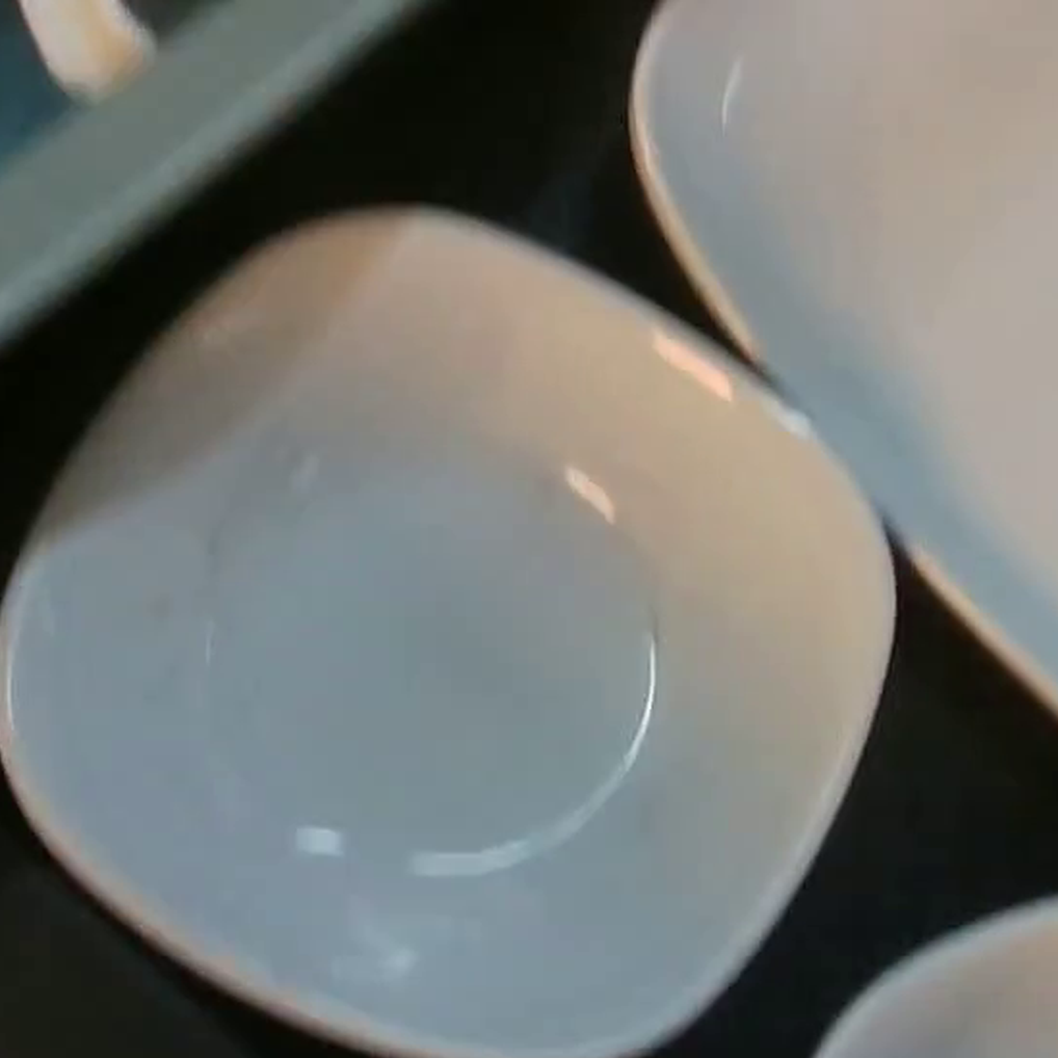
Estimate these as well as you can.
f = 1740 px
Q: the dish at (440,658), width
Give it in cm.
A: I'd put it at 12.6 centimetres.
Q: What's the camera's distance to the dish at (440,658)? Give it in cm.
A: Roughly 28.1 centimetres.
